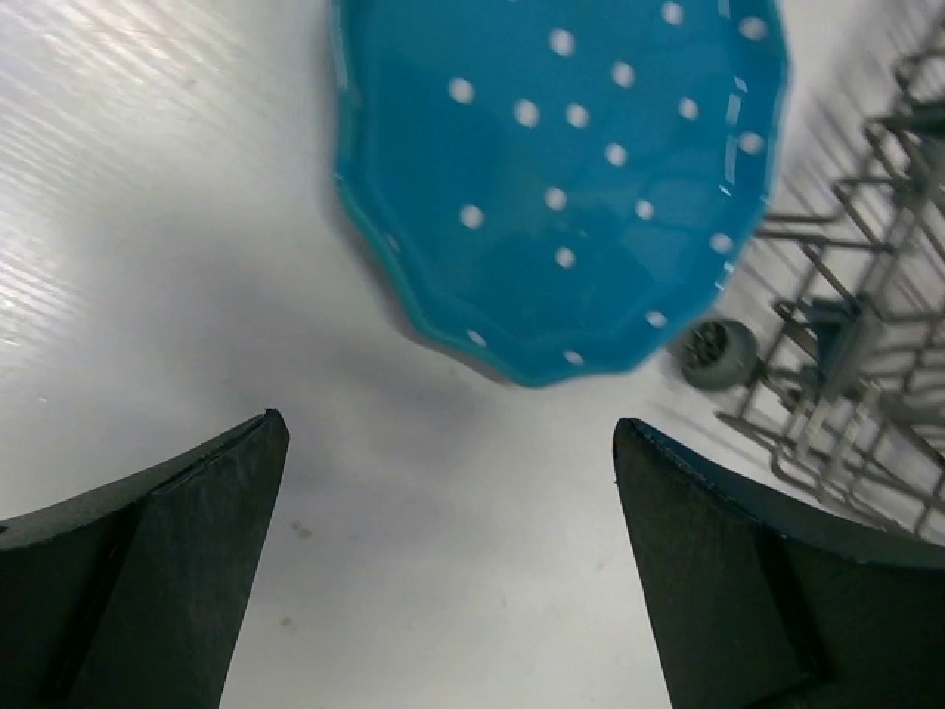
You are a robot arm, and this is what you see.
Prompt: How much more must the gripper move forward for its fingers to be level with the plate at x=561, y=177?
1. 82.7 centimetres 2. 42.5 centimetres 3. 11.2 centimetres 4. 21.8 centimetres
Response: 3

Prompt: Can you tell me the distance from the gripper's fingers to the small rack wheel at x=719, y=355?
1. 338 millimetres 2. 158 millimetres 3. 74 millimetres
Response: 2

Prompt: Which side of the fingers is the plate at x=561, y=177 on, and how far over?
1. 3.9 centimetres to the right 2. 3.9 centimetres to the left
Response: 1

